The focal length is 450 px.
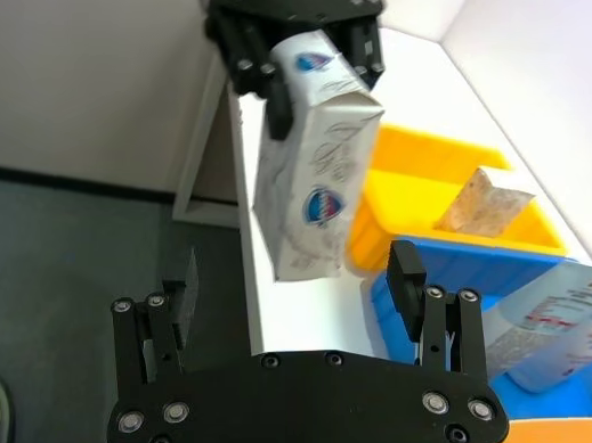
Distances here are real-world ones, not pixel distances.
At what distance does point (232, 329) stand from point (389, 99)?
685 millimetres

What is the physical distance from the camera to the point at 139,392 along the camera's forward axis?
11.4cm

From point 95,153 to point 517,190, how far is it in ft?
3.440

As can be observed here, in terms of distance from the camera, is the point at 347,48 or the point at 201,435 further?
the point at 347,48

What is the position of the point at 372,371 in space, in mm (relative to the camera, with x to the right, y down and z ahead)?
(20, 39, 119)

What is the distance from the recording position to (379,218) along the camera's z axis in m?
0.444

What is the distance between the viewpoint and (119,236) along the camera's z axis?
1.204m

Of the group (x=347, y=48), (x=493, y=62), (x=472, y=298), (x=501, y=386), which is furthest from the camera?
(x=493, y=62)

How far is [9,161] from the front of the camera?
3.828 ft

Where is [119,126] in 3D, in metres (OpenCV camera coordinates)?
(-0.453, -0.243, 1.121)

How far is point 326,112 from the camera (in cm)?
17.5

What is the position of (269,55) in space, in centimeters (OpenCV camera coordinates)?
(-1.2, -7.7, 20.4)

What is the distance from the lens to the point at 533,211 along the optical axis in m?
0.574

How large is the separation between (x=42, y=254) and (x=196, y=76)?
0.593 m

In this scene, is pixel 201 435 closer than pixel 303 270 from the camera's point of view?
Yes

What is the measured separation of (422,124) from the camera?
0.751m

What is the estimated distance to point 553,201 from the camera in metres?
0.704

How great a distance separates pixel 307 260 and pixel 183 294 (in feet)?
0.275

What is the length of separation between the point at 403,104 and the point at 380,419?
74.0cm

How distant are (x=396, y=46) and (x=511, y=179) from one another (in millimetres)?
553

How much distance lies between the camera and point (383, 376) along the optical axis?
0.384ft

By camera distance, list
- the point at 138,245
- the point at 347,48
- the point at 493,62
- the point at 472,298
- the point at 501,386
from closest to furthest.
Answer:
the point at 472,298
the point at 347,48
the point at 501,386
the point at 493,62
the point at 138,245
